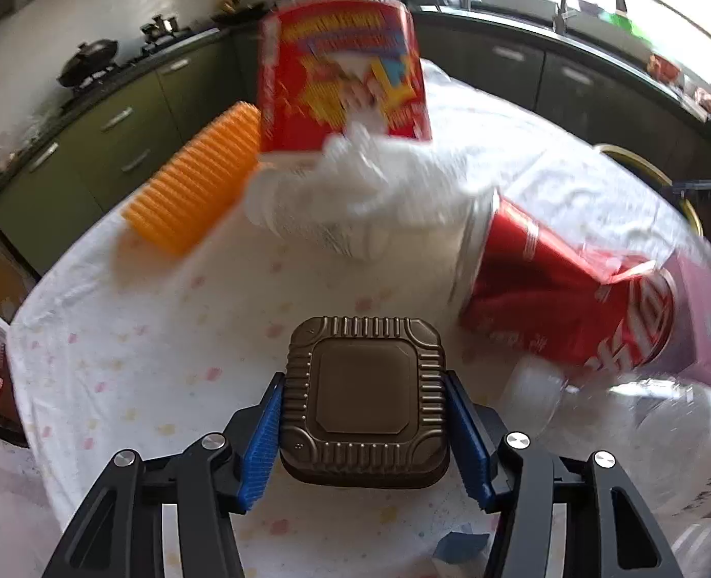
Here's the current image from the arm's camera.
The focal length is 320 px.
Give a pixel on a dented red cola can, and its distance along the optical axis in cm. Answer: (568, 299), 9.5cm
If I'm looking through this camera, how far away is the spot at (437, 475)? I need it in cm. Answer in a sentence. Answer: The z-distance from the camera to the spot at (437, 475) is 9.0cm.
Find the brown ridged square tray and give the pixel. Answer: (363, 401)
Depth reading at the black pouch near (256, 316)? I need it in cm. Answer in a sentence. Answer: I can't tell, because I don't see any black pouch.
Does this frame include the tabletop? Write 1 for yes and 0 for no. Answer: 1
